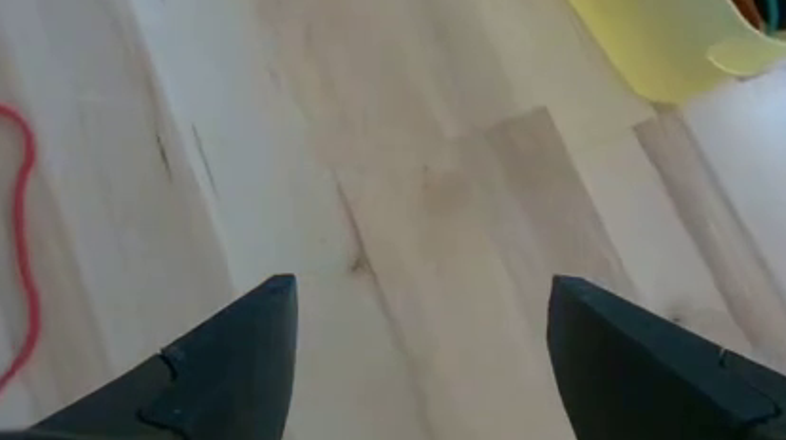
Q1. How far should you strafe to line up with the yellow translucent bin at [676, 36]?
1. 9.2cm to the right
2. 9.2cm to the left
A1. 1. 9.2cm to the right

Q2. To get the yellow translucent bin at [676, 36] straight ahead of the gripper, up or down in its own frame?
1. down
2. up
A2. 2. up

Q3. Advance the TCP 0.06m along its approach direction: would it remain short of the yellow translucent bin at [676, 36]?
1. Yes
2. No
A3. 1. Yes

